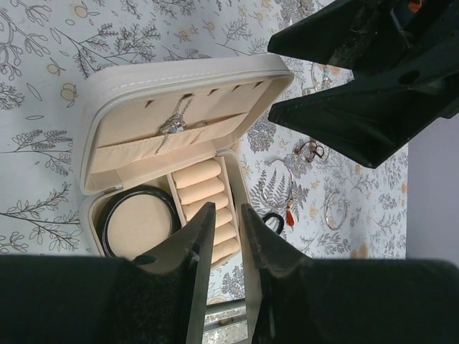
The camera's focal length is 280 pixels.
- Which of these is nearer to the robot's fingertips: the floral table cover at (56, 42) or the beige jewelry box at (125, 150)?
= beige jewelry box
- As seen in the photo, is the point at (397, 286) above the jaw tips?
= no
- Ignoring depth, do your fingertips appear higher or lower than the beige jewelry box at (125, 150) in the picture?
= lower
